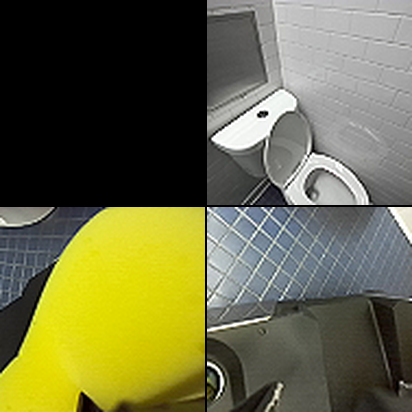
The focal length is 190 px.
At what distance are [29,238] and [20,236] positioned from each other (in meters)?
0.04

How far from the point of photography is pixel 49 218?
23.82 inches

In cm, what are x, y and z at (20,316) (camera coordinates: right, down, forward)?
(-16.6, 1.6, 36.7)

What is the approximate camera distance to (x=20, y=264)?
64.8cm

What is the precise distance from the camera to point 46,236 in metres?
0.61

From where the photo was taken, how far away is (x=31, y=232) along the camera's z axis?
0.63m

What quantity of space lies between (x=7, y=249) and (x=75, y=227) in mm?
293

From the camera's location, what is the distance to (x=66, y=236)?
1.917ft

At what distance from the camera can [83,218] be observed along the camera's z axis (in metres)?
0.56

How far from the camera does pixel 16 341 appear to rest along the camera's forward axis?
36.5cm

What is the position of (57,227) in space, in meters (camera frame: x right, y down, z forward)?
(-0.142, -0.262, 0.595)

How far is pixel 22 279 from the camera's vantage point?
645mm

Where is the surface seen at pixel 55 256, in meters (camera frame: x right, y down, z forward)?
(-0.150, -0.172, 0.596)

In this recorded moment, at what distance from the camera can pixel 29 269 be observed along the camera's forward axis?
63.6cm
